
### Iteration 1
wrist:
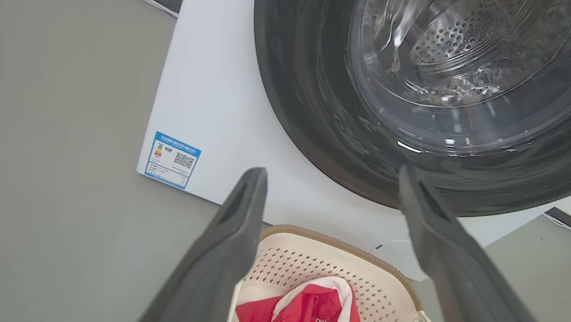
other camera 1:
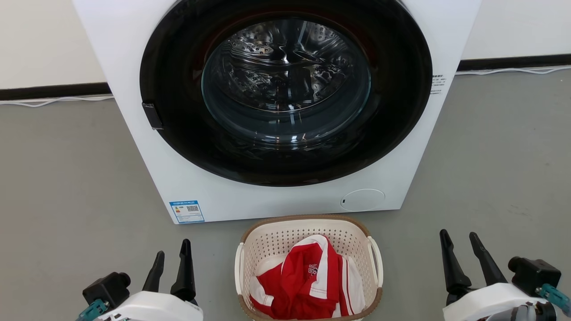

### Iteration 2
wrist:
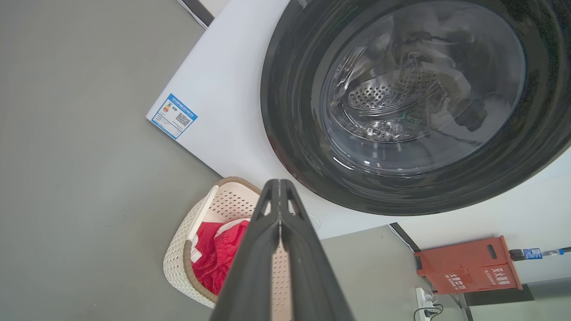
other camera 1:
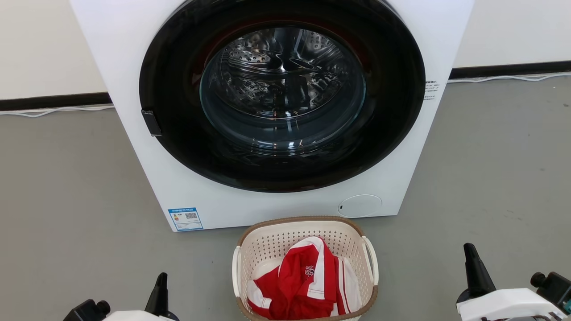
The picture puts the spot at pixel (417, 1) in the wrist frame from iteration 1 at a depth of thirty-five centimetres.
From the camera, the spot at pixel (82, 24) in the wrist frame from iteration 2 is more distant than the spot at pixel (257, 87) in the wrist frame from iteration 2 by nine centimetres.
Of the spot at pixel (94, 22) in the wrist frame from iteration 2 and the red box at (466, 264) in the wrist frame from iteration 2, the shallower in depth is the spot at pixel (94, 22) in the wrist frame from iteration 2.
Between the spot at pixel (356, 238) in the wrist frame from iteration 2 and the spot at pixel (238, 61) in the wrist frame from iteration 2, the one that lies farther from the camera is the spot at pixel (356, 238) in the wrist frame from iteration 2.
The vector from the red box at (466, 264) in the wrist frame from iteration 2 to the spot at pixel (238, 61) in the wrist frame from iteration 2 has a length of one hundred fifty-six centimetres.
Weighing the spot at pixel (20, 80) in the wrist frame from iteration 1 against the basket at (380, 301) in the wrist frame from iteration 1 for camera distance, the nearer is the basket at (380, 301) in the wrist frame from iteration 1.
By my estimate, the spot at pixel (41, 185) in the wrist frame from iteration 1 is fifty-four centimetres from the camera.
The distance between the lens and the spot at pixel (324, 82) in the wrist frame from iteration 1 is thirty-nine centimetres.
